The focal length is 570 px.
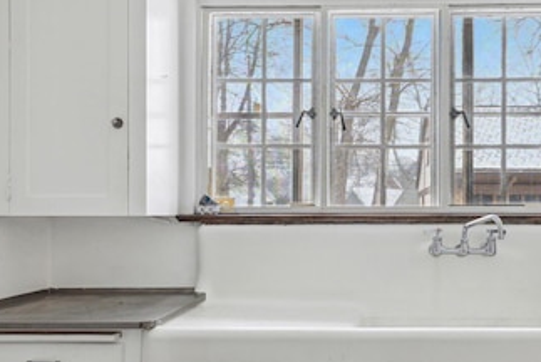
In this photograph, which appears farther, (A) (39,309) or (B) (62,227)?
(B) (62,227)

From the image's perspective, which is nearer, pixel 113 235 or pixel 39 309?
pixel 39 309

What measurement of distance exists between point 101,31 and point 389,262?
4.15 ft

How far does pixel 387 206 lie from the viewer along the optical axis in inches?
86.2

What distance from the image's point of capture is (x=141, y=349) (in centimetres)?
167

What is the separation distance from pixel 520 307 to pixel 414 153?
0.71 metres

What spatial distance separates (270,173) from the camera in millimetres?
2314

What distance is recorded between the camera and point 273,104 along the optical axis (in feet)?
7.64

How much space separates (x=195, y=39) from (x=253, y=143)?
0.46 m

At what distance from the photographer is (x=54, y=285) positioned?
2.34 meters

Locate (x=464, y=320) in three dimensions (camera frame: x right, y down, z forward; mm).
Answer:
(712, 514, 1978)

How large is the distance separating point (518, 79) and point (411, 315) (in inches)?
40.2

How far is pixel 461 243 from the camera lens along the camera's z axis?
1.95 metres

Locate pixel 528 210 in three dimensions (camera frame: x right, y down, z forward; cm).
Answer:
(100, 11, 207)

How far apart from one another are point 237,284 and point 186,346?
1.76 feet

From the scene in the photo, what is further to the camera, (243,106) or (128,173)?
(243,106)

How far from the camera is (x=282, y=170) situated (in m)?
2.30

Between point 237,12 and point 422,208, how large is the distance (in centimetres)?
108

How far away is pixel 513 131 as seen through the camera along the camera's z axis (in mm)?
2135

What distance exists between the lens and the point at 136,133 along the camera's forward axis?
6.51 feet

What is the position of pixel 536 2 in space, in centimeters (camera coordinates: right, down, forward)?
(104, -70, 211)
